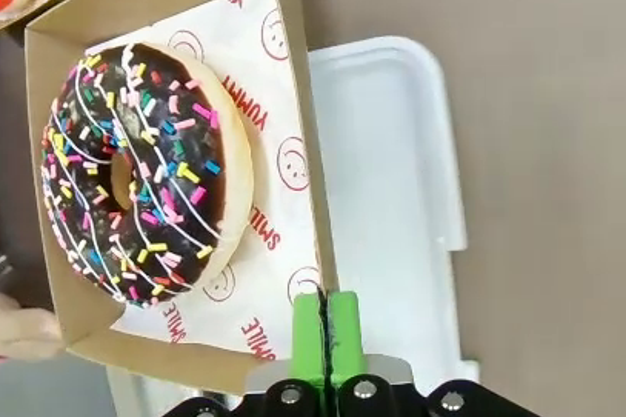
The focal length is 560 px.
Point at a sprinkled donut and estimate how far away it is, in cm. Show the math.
Location: (146, 165)
Endpoints: (110, 49), (182, 293)
Apparent size = √((182 - 110)² + (293 - 49)²) = 254 px
Physical size ≈ 8.5 cm
Depth = focal length × physical size / apparent size = 560 × 8.5 / 254 = 18.7 cm
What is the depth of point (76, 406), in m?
1.921
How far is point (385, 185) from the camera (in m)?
0.474
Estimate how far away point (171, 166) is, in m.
0.167
